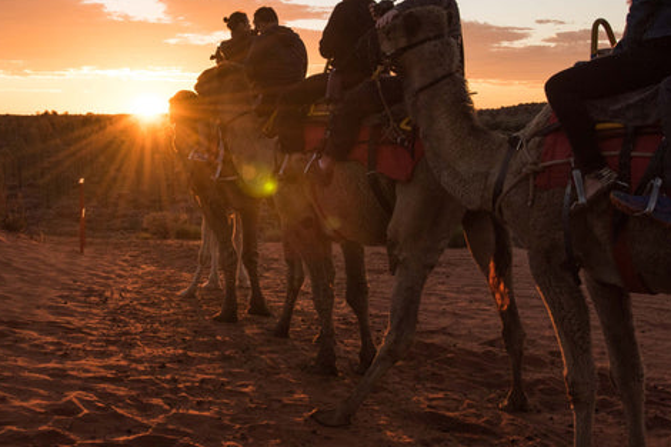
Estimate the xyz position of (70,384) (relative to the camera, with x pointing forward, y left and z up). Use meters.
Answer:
(6.08, 2.29, -1.39)

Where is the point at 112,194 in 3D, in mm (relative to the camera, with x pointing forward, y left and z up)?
(29341, 9454, 1176)

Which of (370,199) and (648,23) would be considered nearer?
(648,23)

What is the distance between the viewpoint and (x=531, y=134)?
4655 mm

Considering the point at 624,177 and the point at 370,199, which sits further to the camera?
the point at 370,199

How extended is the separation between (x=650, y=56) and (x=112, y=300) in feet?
26.3

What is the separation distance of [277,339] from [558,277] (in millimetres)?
4419

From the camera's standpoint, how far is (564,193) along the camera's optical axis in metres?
4.37

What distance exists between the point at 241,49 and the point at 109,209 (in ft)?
58.6

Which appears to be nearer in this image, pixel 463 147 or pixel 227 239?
pixel 463 147

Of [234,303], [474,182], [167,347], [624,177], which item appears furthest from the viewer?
[234,303]

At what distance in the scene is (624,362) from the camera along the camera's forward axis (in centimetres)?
488

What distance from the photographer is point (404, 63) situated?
5355mm

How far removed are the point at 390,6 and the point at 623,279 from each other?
274 cm

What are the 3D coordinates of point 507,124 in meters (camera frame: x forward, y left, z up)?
(11.82, -2.62, 1.58)

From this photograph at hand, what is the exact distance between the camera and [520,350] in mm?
6678

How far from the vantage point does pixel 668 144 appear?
3.85m

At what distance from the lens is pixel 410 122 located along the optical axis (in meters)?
5.60

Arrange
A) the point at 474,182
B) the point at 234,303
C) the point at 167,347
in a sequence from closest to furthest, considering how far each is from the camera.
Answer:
the point at 474,182 → the point at 167,347 → the point at 234,303

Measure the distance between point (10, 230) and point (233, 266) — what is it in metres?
10.9

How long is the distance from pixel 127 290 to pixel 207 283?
1.28m

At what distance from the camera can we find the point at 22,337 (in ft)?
24.2

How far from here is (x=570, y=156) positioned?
4.33 metres
